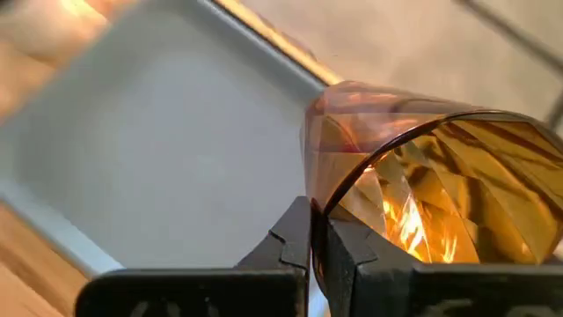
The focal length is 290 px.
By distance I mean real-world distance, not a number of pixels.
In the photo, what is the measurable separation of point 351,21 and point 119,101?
133.0 centimetres

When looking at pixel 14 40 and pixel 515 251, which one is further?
pixel 14 40

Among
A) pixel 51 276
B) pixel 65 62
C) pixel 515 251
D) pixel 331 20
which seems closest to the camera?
pixel 515 251

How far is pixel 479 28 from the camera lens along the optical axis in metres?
1.479

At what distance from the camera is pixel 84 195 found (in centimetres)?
35.6

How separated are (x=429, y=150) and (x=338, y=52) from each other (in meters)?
1.360

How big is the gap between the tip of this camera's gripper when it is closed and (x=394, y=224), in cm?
5.2

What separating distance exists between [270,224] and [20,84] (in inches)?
15.06

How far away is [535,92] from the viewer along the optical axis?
4.681 ft

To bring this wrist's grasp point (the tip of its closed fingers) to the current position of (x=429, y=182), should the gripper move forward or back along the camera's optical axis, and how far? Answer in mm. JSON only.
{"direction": "forward", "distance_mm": 33}

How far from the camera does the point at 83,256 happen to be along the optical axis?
33.4 centimetres

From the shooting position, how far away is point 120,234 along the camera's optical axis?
352 mm

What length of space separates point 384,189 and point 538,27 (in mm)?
2017

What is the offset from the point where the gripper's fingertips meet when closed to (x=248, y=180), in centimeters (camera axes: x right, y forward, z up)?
(-6.1, 26.8, -0.8)

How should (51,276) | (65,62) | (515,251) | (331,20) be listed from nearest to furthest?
(515,251) → (51,276) → (65,62) → (331,20)

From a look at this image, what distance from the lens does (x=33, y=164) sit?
35.5 cm

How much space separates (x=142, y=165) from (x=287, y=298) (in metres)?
0.385

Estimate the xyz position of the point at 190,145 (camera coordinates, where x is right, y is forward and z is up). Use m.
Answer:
(-0.129, 0.380, 0.018)

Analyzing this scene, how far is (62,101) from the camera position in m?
0.367

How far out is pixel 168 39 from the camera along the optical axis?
40.4cm

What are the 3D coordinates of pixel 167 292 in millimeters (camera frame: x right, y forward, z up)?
(-15, 35, -16)

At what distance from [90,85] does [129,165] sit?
12.2 cm

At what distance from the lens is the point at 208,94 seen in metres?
0.394

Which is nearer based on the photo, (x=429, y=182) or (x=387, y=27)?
(x=429, y=182)

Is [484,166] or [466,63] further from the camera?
[466,63]

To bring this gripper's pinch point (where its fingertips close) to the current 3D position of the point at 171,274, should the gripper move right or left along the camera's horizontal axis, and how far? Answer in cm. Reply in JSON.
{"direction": "left", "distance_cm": 2.5}

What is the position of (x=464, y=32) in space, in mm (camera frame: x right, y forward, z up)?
(922, 1466, 661)
